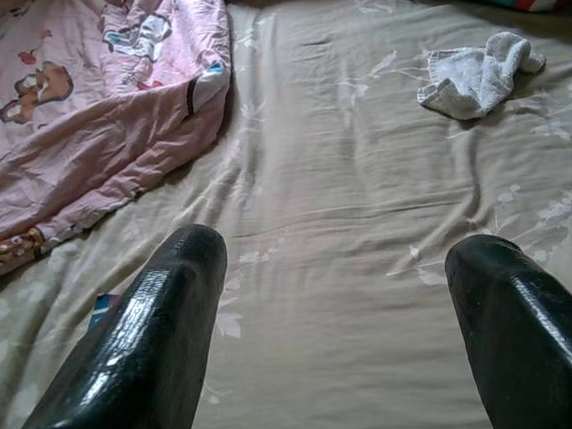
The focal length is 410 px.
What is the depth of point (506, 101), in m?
0.588
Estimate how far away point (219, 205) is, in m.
0.593
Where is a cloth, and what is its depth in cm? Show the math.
Location: (472, 79)
Edge pixels: (417, 95), (544, 59)
Size in pixels = sqrt((544 - 417)**2 + (95 - 59)**2) = 132 px
Real size ~ 19.5 cm
Distance = focal length * real size / size in pixels = 410 * 19.5 / 132 = 60.6 cm
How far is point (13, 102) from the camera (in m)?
0.872
